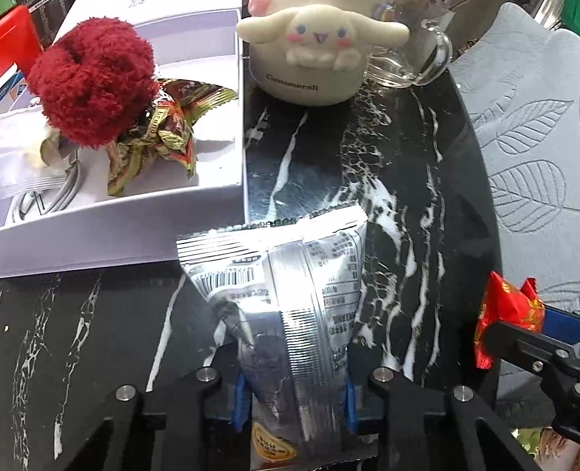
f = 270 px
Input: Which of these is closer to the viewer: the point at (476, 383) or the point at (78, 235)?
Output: The point at (78, 235)
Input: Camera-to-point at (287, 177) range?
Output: 17.1 cm
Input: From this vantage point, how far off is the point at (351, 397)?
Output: 7.0 cm
